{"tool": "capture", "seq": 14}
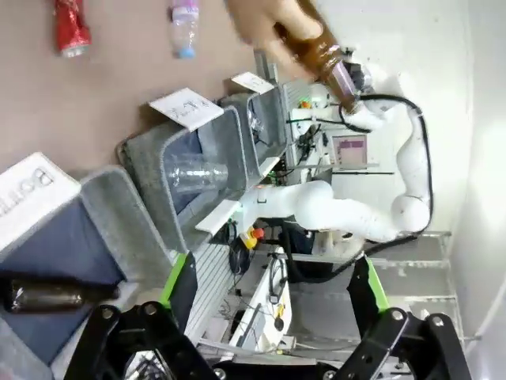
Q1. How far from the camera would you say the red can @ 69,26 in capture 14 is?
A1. 0.27 m

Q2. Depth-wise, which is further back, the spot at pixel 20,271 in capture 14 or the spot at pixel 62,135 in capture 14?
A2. the spot at pixel 62,135 in capture 14

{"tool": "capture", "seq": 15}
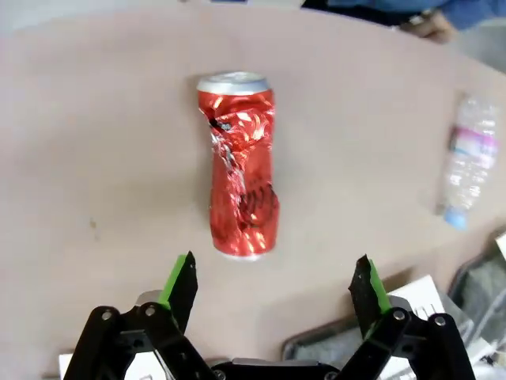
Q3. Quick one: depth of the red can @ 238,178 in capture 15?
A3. 0.14 m

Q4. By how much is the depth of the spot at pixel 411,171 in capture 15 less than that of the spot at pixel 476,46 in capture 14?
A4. 1.86 m

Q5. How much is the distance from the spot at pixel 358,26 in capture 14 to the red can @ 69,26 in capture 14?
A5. 3.32 m

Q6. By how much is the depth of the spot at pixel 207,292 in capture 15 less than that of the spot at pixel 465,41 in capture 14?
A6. 2.05 m

